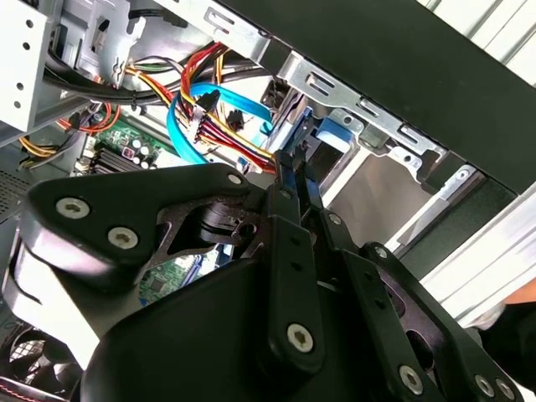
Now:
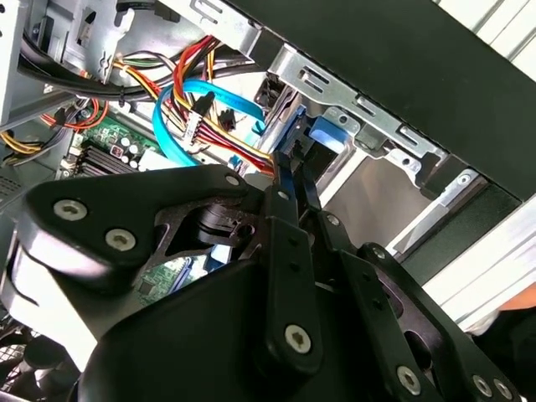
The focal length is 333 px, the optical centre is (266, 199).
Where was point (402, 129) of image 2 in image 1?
[403, 128]
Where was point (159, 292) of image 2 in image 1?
[170, 289]
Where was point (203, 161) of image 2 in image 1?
[211, 161]
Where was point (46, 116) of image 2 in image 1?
[62, 121]
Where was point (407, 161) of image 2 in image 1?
[408, 158]
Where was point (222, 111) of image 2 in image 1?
[230, 112]
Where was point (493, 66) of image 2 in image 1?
[488, 70]
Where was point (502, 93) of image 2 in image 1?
[496, 93]
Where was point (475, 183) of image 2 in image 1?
[473, 178]
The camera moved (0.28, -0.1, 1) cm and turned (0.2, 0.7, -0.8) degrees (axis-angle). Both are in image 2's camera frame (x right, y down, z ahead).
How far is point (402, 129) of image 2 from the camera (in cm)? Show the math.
Same point in image 1: (403, 128)
Lens distortion: small
Without the rotation = (403, 128) rotated by (-0.2, -0.7, 0.8) degrees = (399, 131)
Parallax in x = 399 − 402 = -3 px, too small to triangulate
Depth by eye ≈ 13.6 cm
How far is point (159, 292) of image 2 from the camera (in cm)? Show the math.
Same point in image 1: (170, 289)
Lens distortion: small
Without the rotation = (170, 289) rotated by (-0.2, -0.7, 0.8) degrees = (164, 289)
Parallax in x = 164 − 159 = 5 px, too small to triangulate
Depth by eye ≈ 42.4 cm
